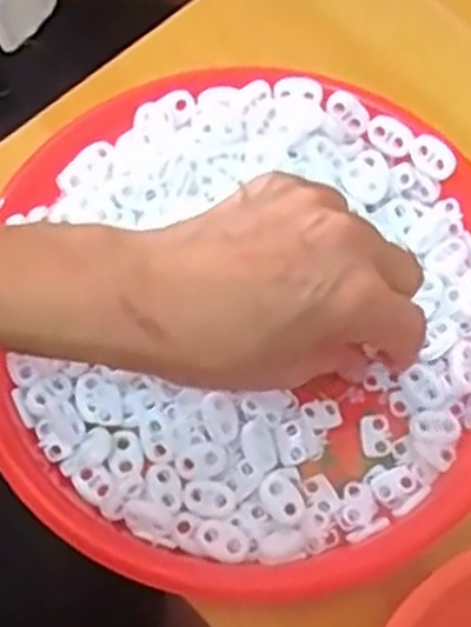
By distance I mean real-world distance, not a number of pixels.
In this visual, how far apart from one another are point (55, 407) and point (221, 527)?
3.42 inches

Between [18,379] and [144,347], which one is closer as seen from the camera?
[144,347]

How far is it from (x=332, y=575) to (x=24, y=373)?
0.155 m

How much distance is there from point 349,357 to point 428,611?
104 mm

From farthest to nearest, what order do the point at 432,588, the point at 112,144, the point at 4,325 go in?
the point at 112,144, the point at 432,588, the point at 4,325

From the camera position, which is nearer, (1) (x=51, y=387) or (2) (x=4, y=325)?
(2) (x=4, y=325)

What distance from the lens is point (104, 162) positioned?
0.424 meters

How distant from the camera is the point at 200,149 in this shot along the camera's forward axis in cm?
42.3

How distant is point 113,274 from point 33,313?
0.099 ft

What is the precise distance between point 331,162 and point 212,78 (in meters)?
0.067

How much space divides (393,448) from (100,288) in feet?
0.498

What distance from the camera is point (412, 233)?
0.421 m

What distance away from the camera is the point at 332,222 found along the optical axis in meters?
0.331

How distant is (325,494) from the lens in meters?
0.385

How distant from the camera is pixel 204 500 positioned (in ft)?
1.248

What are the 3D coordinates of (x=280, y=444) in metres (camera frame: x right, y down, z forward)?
(0.019, 0.055, 0.388)

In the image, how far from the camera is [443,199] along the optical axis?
1.401 ft

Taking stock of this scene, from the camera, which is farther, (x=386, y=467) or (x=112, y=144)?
(x=112, y=144)

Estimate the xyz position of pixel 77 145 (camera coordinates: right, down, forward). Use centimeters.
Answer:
(-7.2, -7.6, 43.0)

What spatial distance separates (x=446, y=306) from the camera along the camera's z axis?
0.409 m

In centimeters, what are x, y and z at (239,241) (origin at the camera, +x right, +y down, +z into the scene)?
(0.1, -2.5, 33.1)

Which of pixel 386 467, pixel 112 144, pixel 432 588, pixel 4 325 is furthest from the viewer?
pixel 112 144

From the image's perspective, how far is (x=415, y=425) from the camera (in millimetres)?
394
